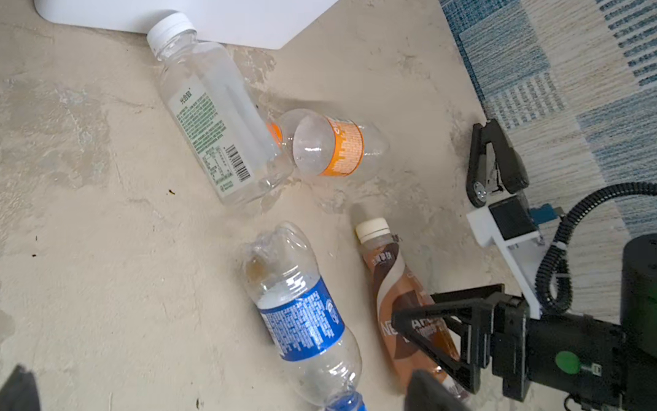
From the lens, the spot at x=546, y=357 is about 0.383 m away.
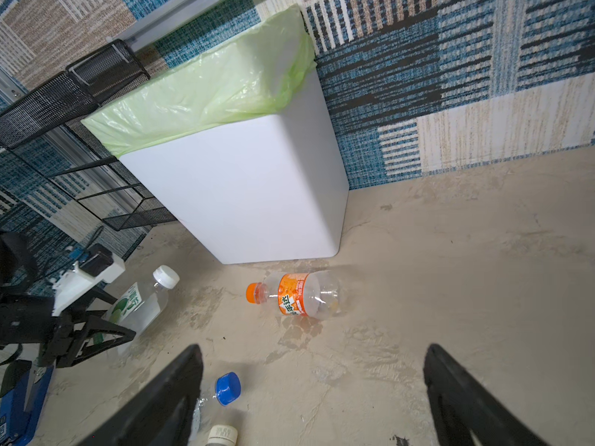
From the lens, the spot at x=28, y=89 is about 0.626 m away.
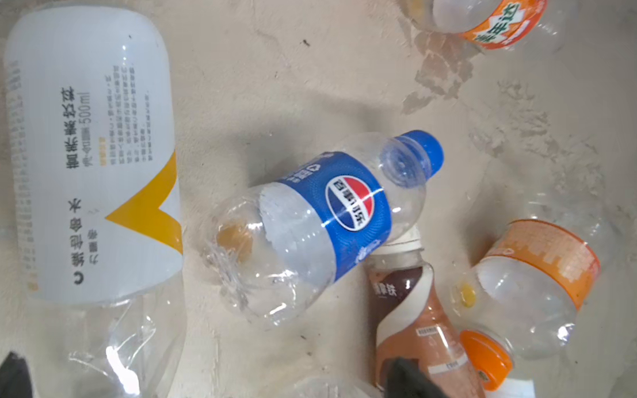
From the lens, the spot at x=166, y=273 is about 0.147 m away.
